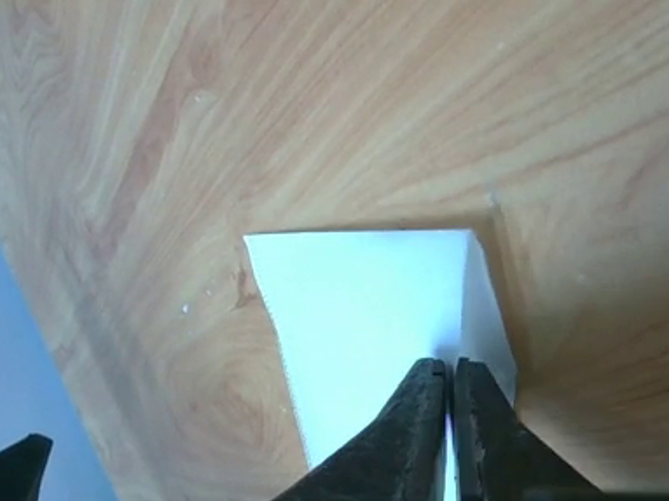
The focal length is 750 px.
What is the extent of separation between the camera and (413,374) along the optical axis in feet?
0.423

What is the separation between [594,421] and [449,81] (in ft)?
0.213

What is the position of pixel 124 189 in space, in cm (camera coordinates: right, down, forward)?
(-8.6, -2.5, 33.4)

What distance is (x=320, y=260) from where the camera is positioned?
19.2 centimetres

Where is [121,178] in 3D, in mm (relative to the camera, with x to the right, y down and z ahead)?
(-86, -29, 331)

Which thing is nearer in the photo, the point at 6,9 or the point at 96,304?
the point at 6,9

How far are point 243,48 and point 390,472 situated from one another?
0.135 metres

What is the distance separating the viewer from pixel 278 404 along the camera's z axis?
0.868 feet

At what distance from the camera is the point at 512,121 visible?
0.393ft

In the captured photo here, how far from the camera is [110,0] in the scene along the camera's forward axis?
0.264 metres

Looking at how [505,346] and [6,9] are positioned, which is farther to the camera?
[6,9]

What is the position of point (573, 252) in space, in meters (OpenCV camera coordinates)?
(0.039, 0.000, 0.117)

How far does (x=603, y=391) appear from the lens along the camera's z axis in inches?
4.80

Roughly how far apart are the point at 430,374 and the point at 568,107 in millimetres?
50

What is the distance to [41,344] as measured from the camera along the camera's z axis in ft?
2.705

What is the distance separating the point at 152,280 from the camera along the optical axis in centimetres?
34.8

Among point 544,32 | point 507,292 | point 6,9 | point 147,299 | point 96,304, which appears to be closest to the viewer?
point 544,32

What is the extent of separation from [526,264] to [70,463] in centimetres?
76.5

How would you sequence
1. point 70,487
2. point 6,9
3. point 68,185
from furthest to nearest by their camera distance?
point 70,487 > point 68,185 > point 6,9

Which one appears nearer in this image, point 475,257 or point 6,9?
point 475,257

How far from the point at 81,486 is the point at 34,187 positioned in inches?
15.76

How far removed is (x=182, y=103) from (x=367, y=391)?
0.110 metres

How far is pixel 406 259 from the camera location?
15.7 centimetres
